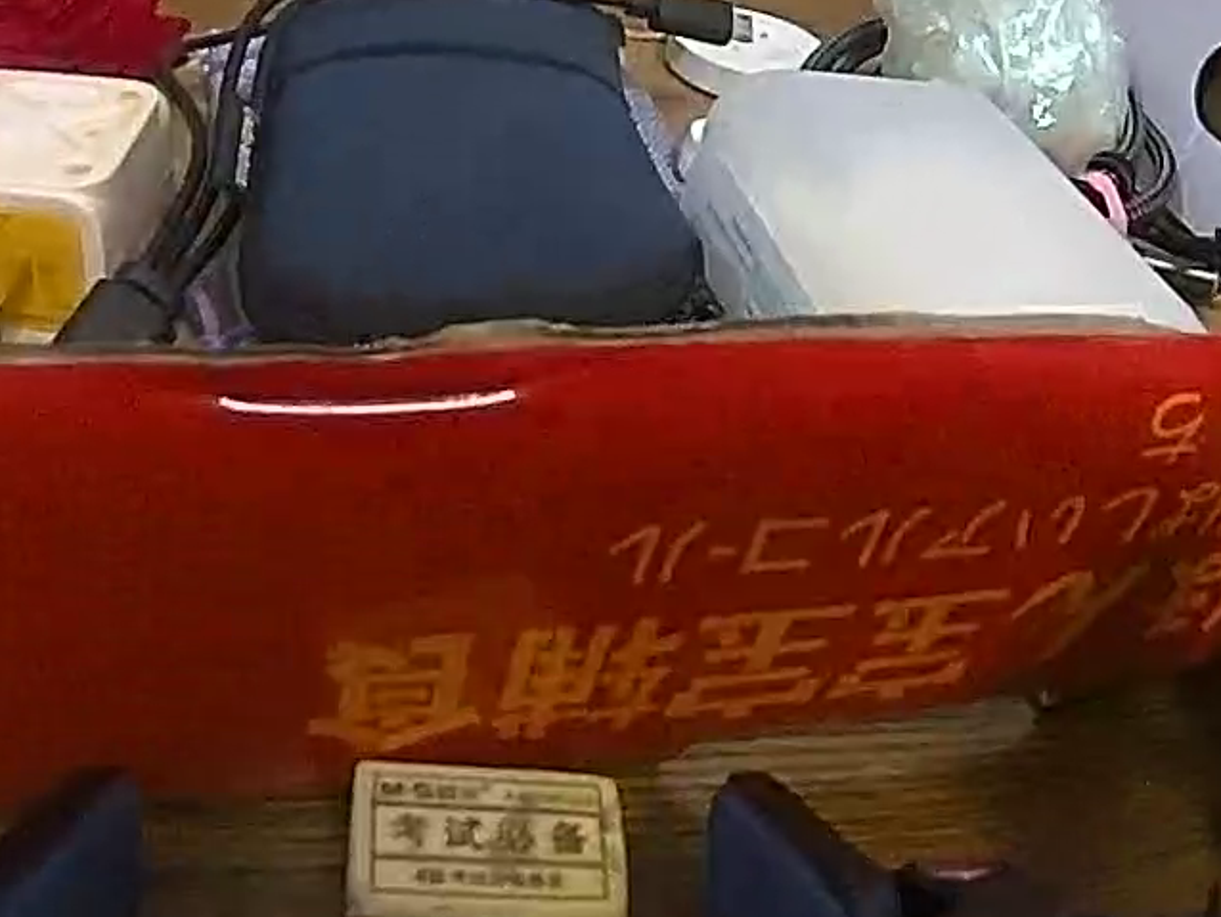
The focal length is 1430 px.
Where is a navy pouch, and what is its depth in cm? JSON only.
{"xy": [446, 182], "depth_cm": 21.6}
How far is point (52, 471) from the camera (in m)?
0.125
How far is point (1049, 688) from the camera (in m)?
0.185
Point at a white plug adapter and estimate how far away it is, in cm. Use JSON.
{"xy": [25, 205], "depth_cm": 21.6}
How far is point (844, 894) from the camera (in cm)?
10.3
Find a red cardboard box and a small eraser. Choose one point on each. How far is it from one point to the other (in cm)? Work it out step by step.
Red cardboard box: pixel (100, 546), depth ≈ 13.3 cm
Small eraser: pixel (485, 866), depth ≈ 15.4 cm
Offset across the image ≈ 5.3 cm
Depth offset = 15.4 - 13.3 = 2.1 cm
Straight-line distance = sqrt(offset across the image^2 + depth offset^2) = sqrt(5.3^2 + 2.1^2) = 5.7 cm
